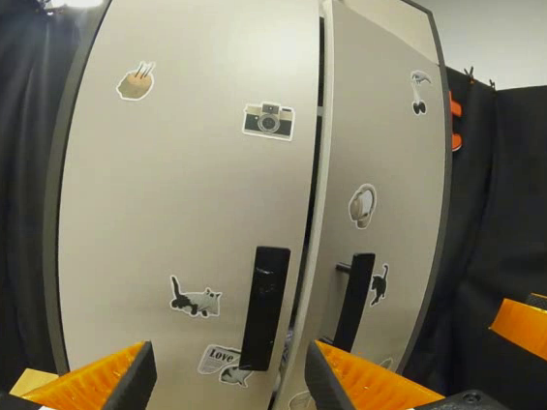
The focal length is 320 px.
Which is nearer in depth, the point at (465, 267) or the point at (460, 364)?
point at (460, 364)
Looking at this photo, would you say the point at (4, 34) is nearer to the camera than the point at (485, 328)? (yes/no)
yes
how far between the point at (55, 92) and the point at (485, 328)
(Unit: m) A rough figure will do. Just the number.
1.26
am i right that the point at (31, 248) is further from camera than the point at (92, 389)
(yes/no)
yes
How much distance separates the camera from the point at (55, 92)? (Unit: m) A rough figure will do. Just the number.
0.57
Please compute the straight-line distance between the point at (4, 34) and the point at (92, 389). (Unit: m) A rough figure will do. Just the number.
0.81
